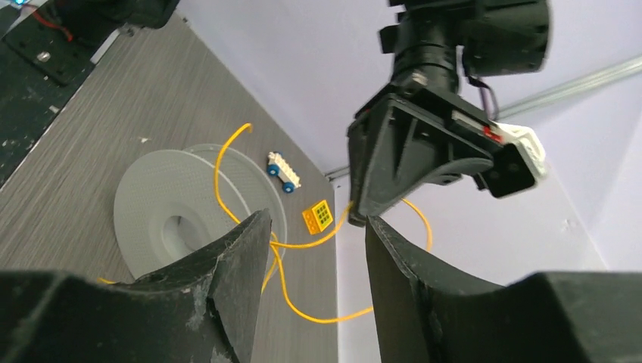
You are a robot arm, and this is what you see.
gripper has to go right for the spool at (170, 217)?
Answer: Nope
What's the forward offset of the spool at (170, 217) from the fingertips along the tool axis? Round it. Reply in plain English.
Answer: 12 centimetres along the approach axis.
